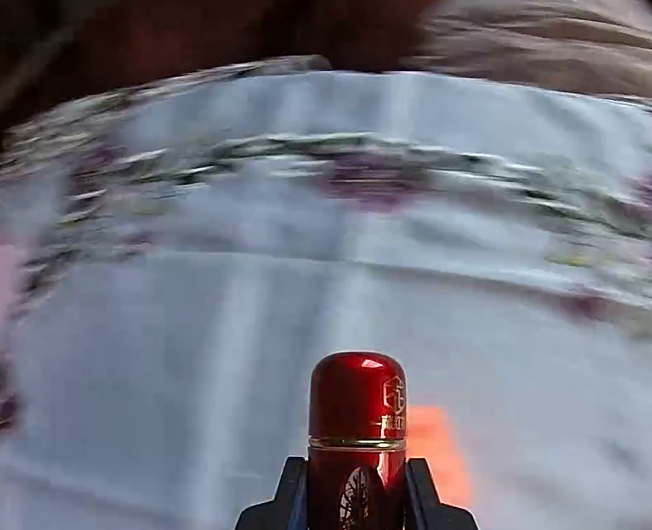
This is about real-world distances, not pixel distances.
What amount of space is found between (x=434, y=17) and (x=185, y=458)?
0.535 m

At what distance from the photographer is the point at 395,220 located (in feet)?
0.816

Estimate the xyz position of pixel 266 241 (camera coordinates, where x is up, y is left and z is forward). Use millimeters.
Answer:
(14, 34, 251)

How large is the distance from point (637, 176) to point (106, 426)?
37.5 centimetres

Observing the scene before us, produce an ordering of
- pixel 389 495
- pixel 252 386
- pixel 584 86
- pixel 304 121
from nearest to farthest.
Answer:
pixel 389 495, pixel 252 386, pixel 304 121, pixel 584 86

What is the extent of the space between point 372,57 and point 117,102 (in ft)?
0.947

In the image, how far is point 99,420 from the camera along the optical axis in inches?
7.73

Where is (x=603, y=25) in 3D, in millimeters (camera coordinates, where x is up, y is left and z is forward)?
(294, -298, 370)

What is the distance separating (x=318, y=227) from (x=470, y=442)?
0.143 meters

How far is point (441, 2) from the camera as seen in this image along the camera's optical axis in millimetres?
479

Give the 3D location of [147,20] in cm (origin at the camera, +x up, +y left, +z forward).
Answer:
(41.8, 29.2, 59.7)

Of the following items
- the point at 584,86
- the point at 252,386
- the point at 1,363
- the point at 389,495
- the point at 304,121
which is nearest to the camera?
the point at 389,495

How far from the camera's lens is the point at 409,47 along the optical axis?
0.479 m

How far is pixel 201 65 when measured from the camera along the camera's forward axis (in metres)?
0.512

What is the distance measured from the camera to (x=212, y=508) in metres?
0.166

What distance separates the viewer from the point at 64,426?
0.641 ft

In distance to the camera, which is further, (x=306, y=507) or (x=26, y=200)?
(x=26, y=200)

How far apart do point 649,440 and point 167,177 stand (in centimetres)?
33.9

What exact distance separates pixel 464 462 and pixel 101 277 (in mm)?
233

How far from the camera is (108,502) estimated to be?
170mm

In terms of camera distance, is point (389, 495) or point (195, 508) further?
point (195, 508)

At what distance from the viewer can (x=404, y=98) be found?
319mm

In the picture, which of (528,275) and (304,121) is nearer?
(528,275)
